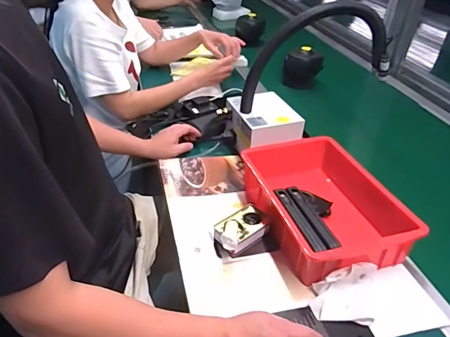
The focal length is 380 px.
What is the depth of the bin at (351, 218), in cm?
72.5
